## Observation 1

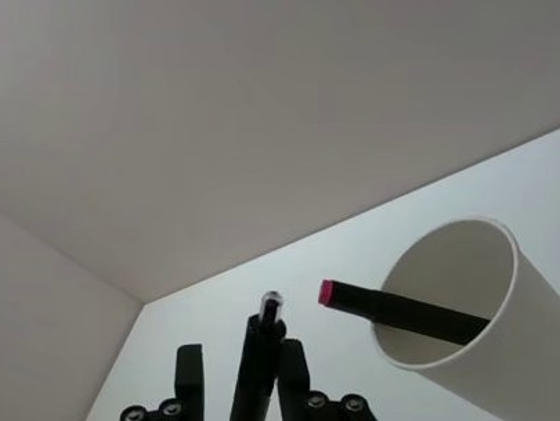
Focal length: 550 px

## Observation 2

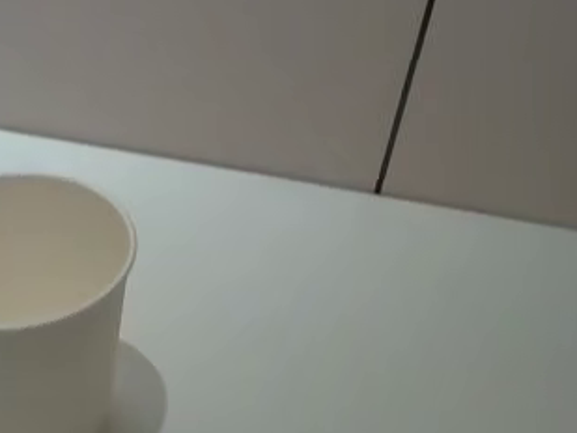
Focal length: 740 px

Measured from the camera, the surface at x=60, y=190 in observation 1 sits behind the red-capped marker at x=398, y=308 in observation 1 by 45cm.
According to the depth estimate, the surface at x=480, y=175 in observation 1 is 50cm from the camera.
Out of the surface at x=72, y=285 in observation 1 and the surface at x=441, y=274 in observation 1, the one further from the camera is the surface at x=72, y=285 in observation 1.
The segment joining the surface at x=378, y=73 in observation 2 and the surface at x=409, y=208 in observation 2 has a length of 10cm.
